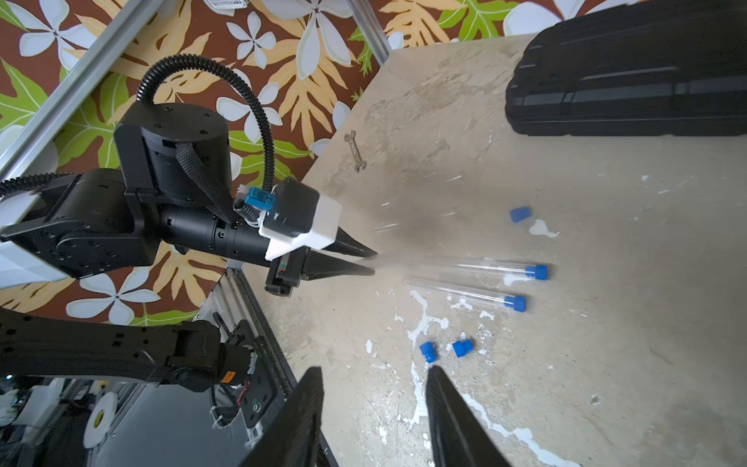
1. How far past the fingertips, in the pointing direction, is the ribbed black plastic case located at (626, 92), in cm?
24 cm
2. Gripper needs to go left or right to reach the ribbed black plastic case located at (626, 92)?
Right
